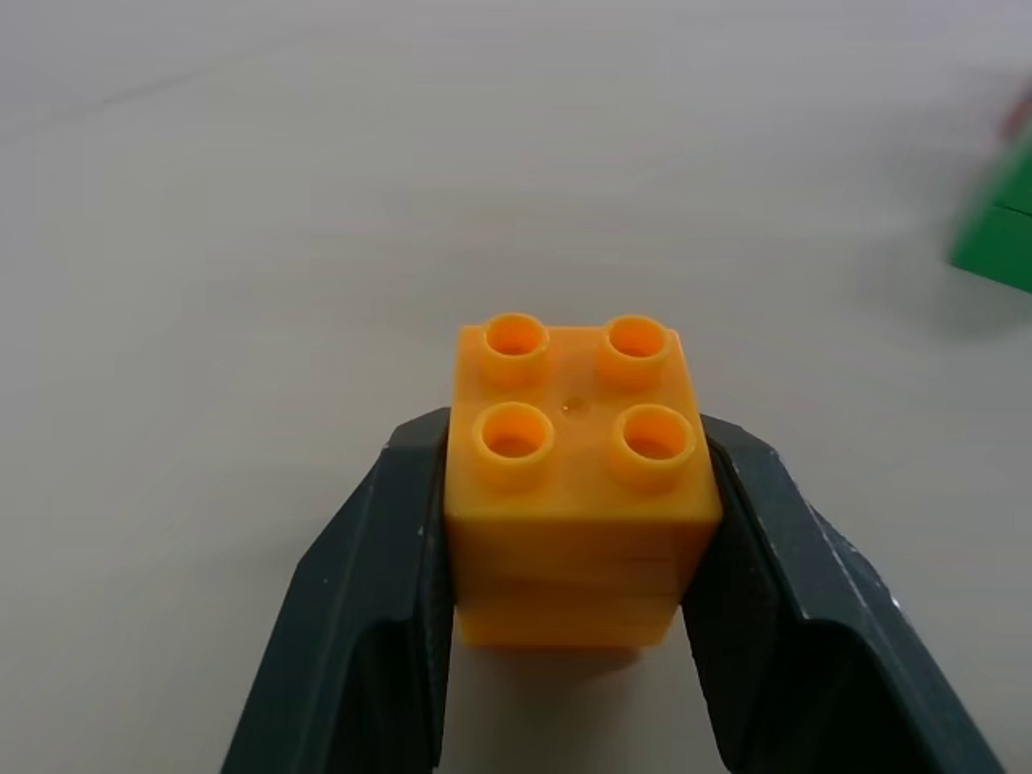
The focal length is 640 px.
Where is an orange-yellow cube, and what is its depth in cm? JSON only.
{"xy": [576, 481], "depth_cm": 7.2}
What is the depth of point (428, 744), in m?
0.065
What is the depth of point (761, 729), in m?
0.065
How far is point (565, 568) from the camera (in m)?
0.077
